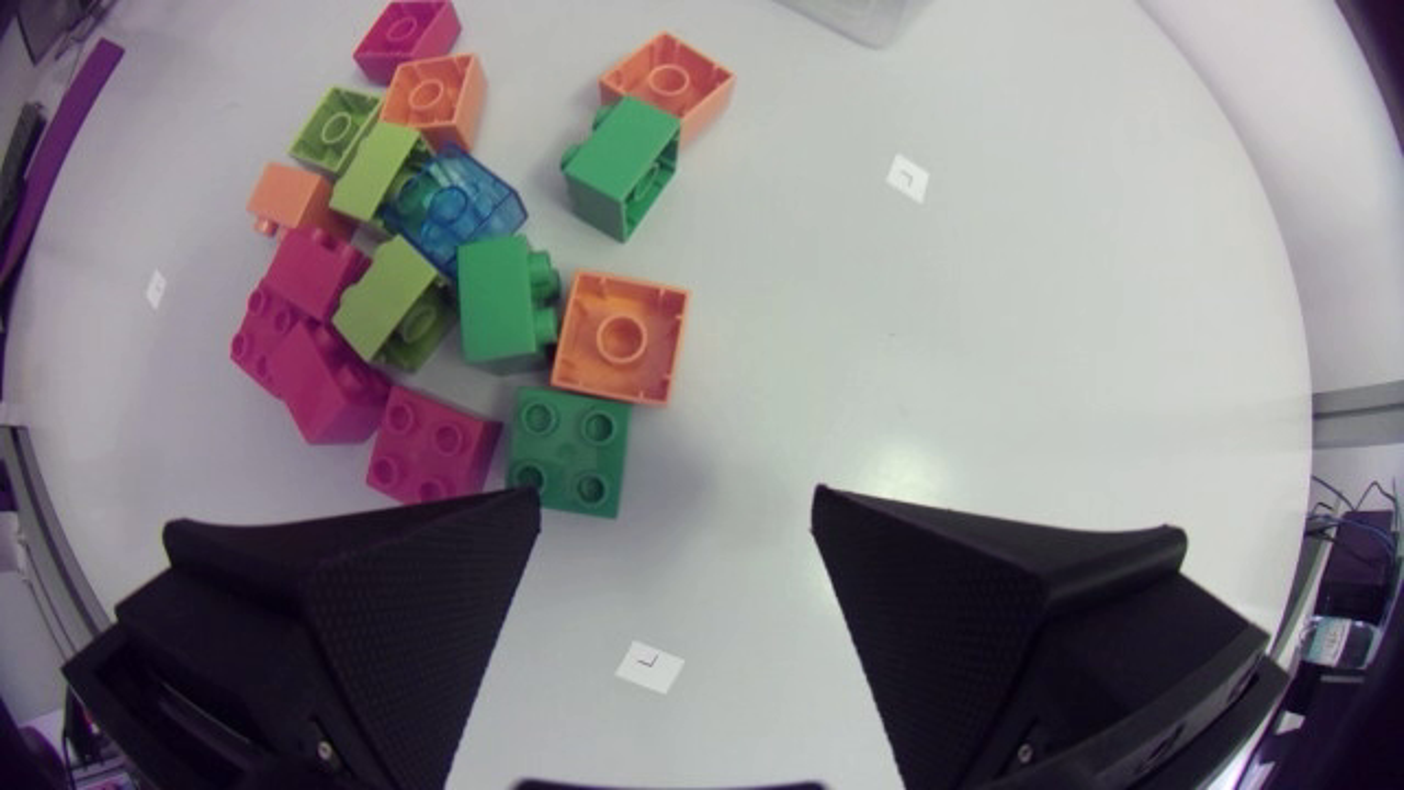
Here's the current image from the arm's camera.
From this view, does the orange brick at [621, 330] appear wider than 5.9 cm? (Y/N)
N
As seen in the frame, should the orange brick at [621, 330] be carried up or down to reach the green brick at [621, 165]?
up
